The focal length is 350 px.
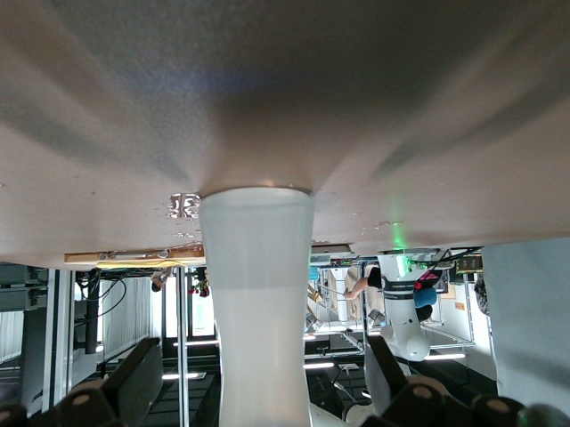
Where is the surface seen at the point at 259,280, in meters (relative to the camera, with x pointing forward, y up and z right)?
(0.181, -0.035, -0.014)

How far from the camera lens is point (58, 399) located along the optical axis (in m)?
0.745

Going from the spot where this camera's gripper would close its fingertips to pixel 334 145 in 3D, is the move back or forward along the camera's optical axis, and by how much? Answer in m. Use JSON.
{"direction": "back", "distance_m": 0.036}

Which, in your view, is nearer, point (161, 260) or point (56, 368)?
point (161, 260)

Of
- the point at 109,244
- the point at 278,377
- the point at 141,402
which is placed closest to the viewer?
the point at 141,402

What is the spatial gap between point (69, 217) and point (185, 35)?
0.233 meters

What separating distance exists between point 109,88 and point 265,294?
12.7 cm

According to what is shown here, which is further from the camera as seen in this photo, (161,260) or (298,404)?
(161,260)

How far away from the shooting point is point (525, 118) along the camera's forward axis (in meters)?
0.111

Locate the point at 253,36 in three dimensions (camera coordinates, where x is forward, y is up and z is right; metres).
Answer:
(0.065, 0.034, -0.006)

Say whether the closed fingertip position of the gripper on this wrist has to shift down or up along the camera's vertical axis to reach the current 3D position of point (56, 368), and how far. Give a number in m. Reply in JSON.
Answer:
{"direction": "down", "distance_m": 0.278}

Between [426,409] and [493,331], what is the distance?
2.336 meters

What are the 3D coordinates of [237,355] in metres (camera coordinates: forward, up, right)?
(0.178, -0.073, -0.026)

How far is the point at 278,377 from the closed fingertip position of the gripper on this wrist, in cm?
2.7

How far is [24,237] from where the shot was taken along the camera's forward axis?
1.115 feet

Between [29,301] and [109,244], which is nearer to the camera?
[109,244]

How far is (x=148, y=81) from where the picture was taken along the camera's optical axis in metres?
0.078

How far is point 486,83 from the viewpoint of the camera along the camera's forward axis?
0.088 m

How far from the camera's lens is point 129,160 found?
13.2 cm

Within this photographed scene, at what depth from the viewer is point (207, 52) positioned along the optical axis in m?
0.069

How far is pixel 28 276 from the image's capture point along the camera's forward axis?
2.667 ft

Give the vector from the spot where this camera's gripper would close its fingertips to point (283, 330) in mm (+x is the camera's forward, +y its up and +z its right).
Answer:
(17, -1, 9)

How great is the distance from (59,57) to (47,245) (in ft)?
1.518

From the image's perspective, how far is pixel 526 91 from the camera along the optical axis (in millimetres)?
93

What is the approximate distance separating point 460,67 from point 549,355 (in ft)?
6.770

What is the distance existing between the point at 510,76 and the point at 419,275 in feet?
4.338

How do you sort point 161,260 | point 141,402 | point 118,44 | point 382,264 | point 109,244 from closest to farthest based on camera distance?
point 118,44 < point 141,402 < point 109,244 < point 161,260 < point 382,264
